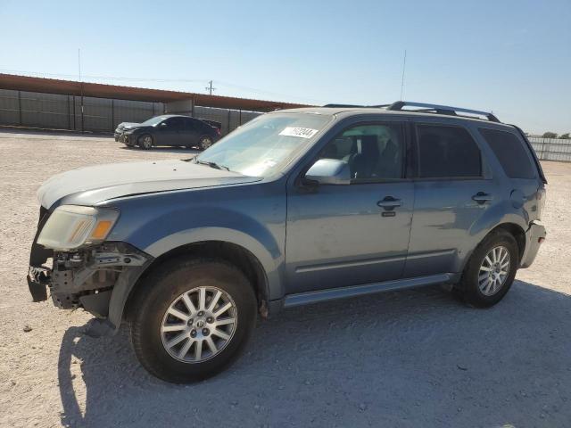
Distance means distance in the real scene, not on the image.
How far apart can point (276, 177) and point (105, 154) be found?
15126mm

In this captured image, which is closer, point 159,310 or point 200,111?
point 159,310

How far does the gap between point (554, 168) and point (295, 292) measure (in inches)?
1134

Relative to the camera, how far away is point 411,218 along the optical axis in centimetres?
390

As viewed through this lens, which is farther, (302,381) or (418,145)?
(418,145)

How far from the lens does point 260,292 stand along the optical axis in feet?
11.1

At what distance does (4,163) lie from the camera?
12.6 metres

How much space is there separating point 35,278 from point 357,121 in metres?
2.56

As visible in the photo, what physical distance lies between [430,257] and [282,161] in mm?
1650

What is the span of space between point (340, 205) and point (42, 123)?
116 ft

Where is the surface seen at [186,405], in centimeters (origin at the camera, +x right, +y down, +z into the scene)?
(-61, 116, 285)

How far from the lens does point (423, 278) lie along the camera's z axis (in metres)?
4.16

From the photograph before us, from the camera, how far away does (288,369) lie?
3330 millimetres

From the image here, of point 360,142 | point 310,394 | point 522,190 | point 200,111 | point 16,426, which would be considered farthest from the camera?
point 200,111

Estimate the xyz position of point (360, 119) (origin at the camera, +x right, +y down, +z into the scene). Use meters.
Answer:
(0.61, -0.76, 3.78)

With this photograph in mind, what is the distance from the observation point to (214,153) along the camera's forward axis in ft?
14.0

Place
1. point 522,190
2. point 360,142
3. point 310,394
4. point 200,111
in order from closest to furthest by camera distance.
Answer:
1. point 310,394
2. point 360,142
3. point 522,190
4. point 200,111

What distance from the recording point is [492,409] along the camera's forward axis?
2.99 meters

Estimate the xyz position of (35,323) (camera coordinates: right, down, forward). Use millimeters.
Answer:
(-1972, 861, 3695)

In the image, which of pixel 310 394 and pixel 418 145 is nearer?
pixel 310 394

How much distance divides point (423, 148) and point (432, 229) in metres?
0.71

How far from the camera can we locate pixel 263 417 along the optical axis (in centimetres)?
278

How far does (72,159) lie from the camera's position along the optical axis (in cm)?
1481
